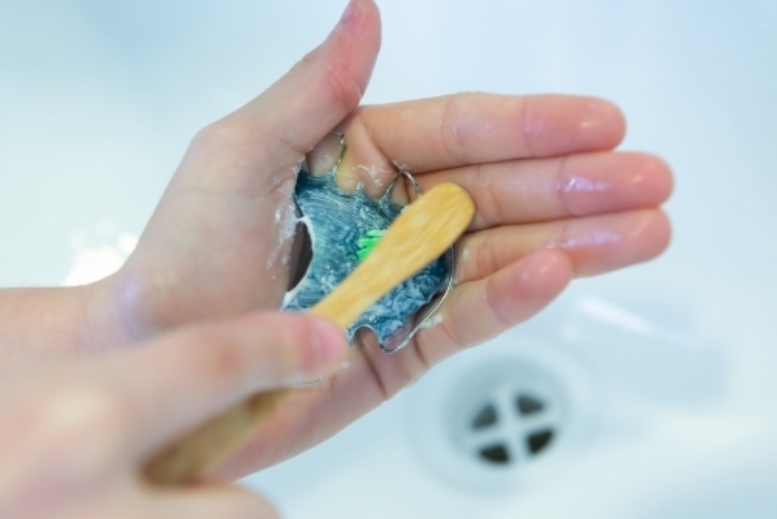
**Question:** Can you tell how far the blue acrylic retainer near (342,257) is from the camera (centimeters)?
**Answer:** 34 centimeters

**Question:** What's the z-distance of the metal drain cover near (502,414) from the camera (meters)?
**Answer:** 0.43 meters

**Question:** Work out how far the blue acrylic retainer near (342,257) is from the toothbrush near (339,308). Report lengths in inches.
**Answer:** 2 inches

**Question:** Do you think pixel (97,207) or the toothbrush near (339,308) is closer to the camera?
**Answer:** The toothbrush near (339,308)

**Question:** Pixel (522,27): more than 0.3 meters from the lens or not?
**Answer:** Yes

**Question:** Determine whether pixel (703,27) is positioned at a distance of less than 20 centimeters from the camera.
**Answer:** No

